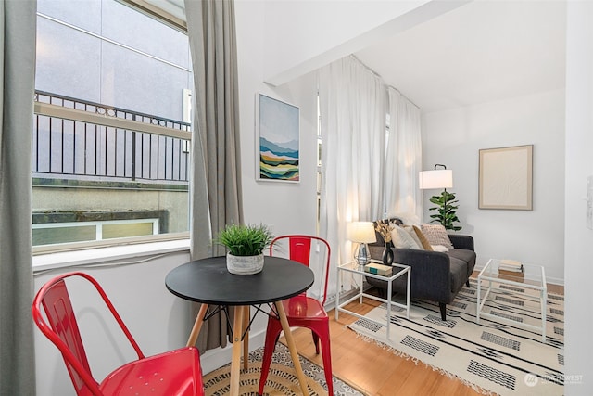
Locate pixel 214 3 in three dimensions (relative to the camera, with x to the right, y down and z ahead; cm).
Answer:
(-54, -129, 170)

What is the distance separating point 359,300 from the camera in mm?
2904

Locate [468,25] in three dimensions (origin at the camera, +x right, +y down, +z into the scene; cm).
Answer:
(156, -156, 233)

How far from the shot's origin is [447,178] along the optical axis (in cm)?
379

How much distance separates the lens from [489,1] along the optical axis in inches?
81.3

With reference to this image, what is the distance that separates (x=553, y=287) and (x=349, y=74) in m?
3.91

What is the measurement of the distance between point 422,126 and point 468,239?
2.33 metres

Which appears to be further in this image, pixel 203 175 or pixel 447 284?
pixel 447 284

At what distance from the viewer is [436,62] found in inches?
118

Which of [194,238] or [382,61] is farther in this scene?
[382,61]

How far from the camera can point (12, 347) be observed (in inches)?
42.6

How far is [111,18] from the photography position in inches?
61.1

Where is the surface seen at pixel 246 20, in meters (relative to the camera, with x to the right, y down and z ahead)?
(-0.39, -1.38, 2.00)

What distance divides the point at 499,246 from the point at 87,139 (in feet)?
17.3

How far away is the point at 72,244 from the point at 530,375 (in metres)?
2.99

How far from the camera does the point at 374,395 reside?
61.1 inches

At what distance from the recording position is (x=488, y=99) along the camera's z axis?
409cm

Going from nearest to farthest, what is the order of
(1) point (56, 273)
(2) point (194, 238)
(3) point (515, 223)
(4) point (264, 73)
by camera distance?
(1) point (56, 273) → (2) point (194, 238) → (4) point (264, 73) → (3) point (515, 223)

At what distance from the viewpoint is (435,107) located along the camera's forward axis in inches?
177

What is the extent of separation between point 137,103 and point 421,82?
11.4 feet

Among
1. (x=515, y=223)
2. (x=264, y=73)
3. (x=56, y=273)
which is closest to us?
(x=56, y=273)

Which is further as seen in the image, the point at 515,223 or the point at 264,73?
the point at 515,223

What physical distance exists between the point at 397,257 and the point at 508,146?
297 cm
